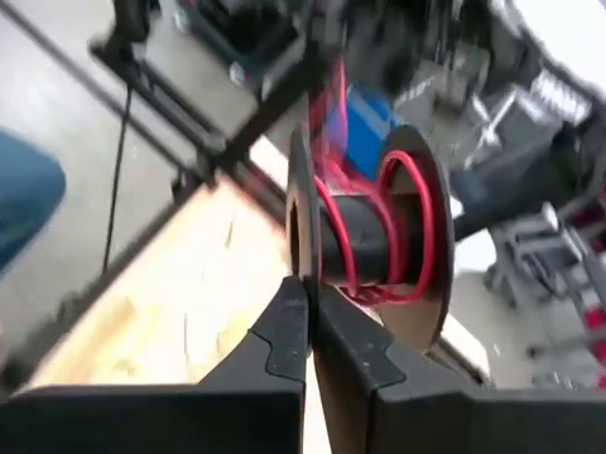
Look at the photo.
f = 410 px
Question: distance from camera to the surface at (150, 138)? Reply in plain English.
Answer: About 1.73 meters.

Question: I'm checking: the surface at (378, 331) further than 0.2 meters from the camera? True or false?
Answer: false

Question: How far apart, point to point, are the surface at (378, 331) and the surface at (253, 69)? Reply in plain English.
Answer: Around 2.62 meters.

Question: If I'm looking through this camera, how far away is the surface at (78, 208)? Reply in plain English.
Answer: I'd estimate 1.32 meters.

Question: Work out whether the surface at (253, 69) or the surface at (176, 244) is the more distant one. Reply in plain English.
Answer: Probably the surface at (253, 69).

Question: In three-dimensional space, how far apart are the surface at (176, 244) and the surface at (86, 28)? Reply in plain English.
Answer: I'd say 1.79 meters.

